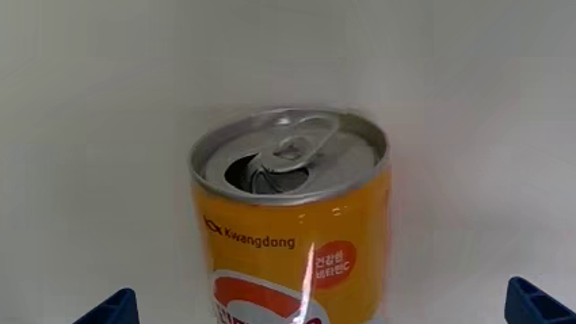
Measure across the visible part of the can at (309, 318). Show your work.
Real size ~ 4.7 cm
Edges: (217, 318), (384, 318)
Size in the image = 384 - 217 = 167 px
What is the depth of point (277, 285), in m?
0.127
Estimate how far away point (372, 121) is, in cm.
15.1
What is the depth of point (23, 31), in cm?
17.6
